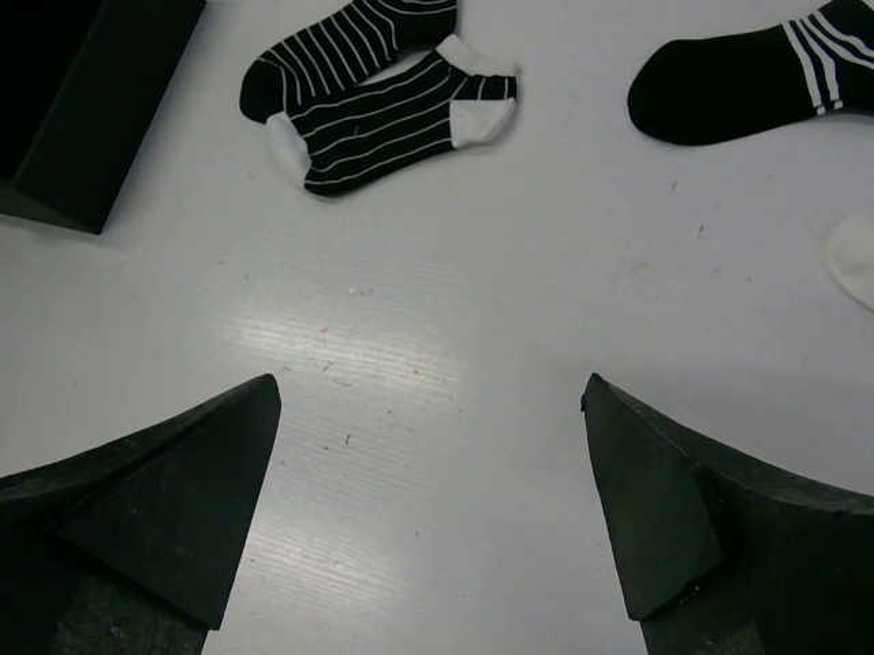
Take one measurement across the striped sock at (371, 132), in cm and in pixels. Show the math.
Physical size ≈ 18.8 cm
Edge pixels: (287, 170), (515, 68)
Size in pixels = √((515 − 287)² + (170 − 68)²) = 250 px
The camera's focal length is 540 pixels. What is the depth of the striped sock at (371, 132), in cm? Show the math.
Distance = focal length × physical size / size in pixels = 540 × 18.8 / 250 = 40.6 cm
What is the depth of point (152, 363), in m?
0.39
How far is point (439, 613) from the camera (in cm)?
31.6
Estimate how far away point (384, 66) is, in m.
0.43
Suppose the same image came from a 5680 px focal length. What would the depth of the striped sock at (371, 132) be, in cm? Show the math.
Distance = focal length × physical size / size in pixels = 5680 × 18.8 / 250 = 427.1 cm
